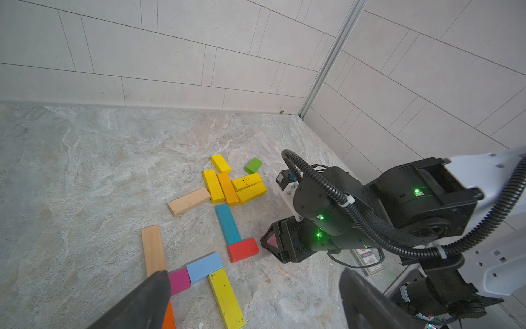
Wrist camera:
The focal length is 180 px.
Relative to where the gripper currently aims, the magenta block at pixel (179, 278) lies 124 mm to the left and 192 mm down.
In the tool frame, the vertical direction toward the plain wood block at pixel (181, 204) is down.
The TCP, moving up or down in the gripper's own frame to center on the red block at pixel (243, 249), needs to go 207 mm down.
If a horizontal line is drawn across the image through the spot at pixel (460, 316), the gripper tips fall above it.
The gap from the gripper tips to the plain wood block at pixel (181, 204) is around 330 mm.
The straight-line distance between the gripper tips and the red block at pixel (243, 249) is 289 mm.
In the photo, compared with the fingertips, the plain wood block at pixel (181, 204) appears higher.
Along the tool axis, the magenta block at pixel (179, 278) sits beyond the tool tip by 134 mm.
